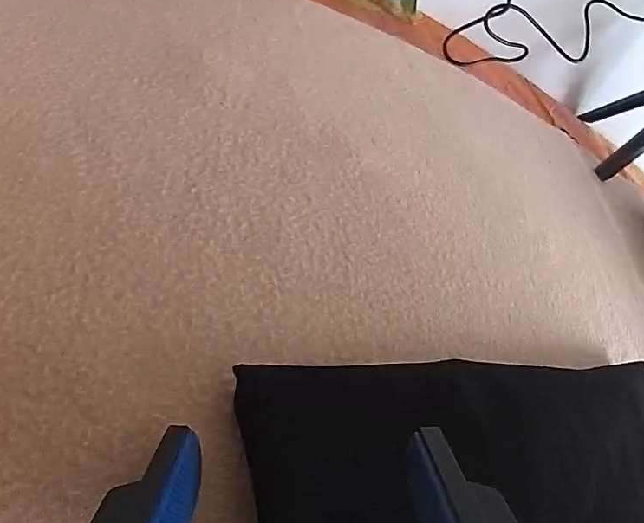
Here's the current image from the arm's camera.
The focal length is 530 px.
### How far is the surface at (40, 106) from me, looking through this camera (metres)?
It's about 0.158 metres away.

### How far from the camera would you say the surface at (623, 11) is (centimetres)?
It's roughly 41.8 centimetres from the lens.

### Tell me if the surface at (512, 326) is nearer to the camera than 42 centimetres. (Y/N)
Y.

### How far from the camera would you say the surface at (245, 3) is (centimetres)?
Roughly 26.4 centimetres from the viewpoint.

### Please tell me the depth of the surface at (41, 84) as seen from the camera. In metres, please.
0.163 metres from the camera.

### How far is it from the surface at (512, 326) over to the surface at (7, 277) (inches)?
About 7.7 inches, straight-line.

